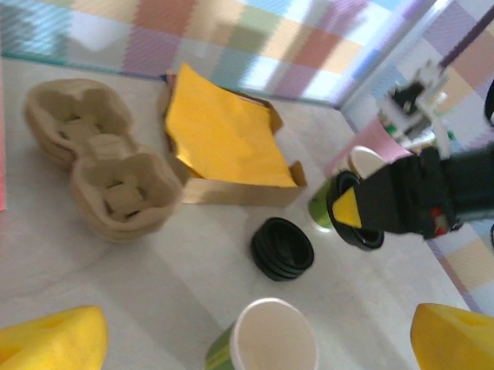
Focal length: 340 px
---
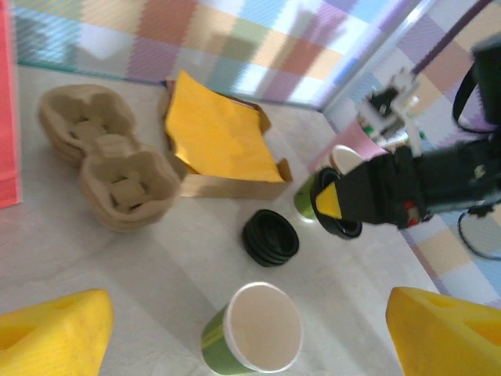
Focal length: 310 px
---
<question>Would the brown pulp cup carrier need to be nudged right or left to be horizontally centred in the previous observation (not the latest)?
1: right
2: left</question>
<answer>1: right</answer>
